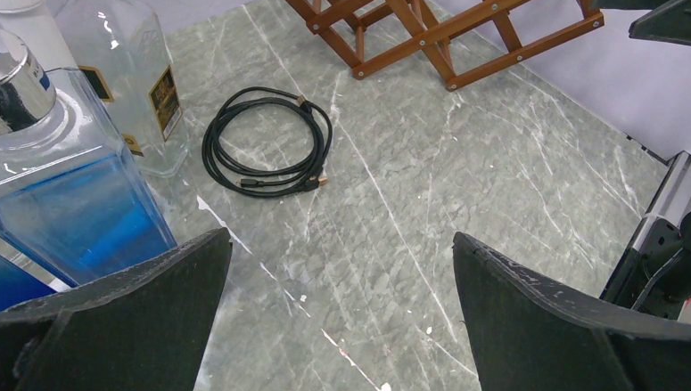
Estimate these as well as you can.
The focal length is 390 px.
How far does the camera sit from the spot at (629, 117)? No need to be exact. about 670 millimeters
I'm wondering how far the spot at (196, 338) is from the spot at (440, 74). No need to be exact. about 578 millimeters
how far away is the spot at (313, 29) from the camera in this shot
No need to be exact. about 533 millimeters
